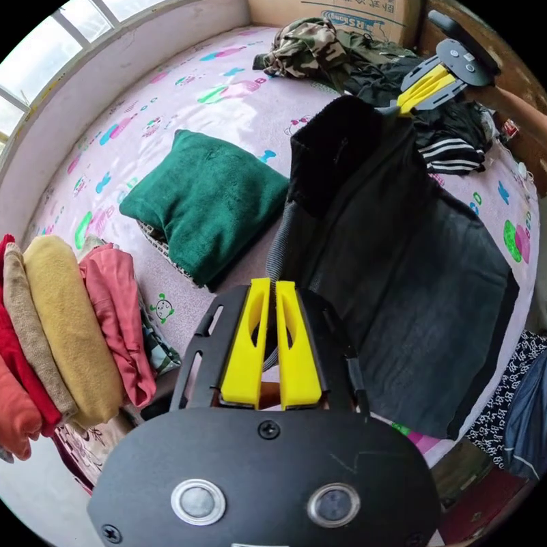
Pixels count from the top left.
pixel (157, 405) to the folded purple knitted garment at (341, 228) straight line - not visible
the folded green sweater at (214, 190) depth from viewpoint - 33.6 cm
